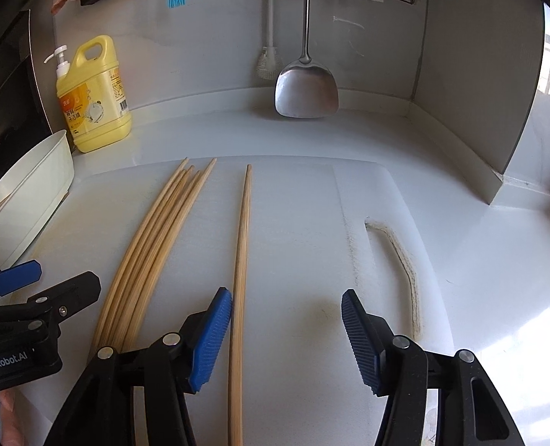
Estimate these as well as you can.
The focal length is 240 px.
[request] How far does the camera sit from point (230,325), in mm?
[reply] Looks like 117 mm.
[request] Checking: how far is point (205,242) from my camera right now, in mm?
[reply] Its depth is about 158 mm.
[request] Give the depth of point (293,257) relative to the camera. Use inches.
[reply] That's 5.8 in.
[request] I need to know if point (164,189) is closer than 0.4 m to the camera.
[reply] yes
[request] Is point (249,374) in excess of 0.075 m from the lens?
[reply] yes
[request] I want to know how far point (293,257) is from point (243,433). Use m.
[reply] That's roughly 0.108 m.
